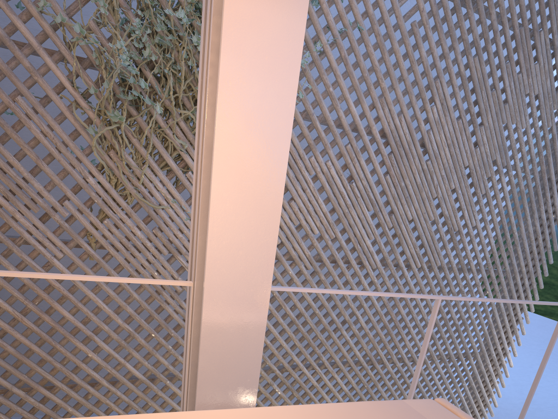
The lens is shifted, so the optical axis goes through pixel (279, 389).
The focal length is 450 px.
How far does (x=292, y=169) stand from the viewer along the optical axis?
2534 millimetres

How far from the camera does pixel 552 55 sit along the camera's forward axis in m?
3.12

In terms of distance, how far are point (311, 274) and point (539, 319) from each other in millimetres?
10316

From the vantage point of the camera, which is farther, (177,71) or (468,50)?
(468,50)

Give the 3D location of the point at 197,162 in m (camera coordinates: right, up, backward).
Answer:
(-0.17, 0.48, -0.95)

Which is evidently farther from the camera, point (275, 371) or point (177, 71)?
point (275, 371)

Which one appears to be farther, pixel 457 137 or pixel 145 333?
pixel 145 333

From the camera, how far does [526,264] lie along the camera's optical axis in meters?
4.00

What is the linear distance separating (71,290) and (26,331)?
12.2 inches

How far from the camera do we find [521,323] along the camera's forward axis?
4201 mm

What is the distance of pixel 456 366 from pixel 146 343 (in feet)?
9.08

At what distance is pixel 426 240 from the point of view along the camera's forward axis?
3221mm

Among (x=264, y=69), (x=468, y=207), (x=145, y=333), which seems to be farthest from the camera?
(x=145, y=333)

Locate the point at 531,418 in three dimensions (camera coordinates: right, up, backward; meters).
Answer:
(3.04, -0.34, -5.41)

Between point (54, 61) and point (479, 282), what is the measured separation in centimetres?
320

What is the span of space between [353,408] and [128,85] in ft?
6.70

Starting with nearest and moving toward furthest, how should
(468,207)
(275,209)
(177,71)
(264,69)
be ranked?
(264,69) → (275,209) → (177,71) → (468,207)

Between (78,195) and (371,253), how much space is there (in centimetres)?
219

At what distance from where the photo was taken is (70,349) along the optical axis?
3781 millimetres

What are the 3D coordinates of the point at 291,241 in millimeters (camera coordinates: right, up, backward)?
(78, 899, -2717)

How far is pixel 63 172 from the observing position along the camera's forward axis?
208cm

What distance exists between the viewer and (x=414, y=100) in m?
2.70

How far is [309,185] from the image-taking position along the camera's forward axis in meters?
2.62
